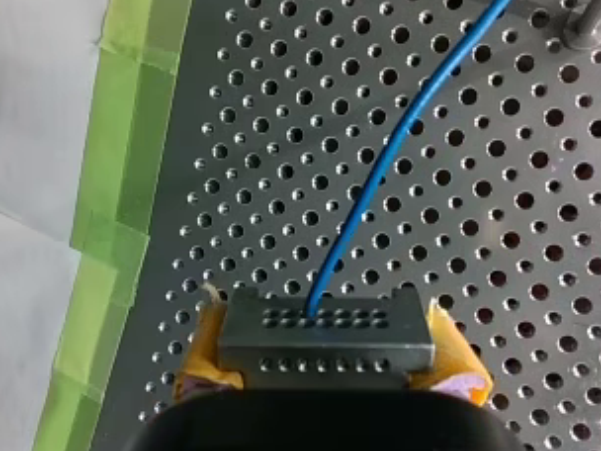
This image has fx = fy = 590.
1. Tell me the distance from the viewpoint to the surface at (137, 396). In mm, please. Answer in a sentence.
The z-distance from the camera to the surface at (137, 396) is 369 millimeters.
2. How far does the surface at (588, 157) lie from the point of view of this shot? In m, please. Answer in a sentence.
The camera is separated from the surface at (588, 157) by 0.272 meters.
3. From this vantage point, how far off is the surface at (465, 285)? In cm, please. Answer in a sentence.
Seen from the camera, the surface at (465, 285) lies at a depth of 29.7 centimeters.
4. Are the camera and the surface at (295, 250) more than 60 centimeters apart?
No.
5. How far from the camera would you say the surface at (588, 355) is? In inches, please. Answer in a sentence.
The distance between the lens and the surface at (588, 355) is 11.1 inches.
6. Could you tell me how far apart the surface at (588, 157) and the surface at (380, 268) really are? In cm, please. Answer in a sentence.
The actual distance between the surface at (588, 157) and the surface at (380, 268) is close to 11.2 centimeters.
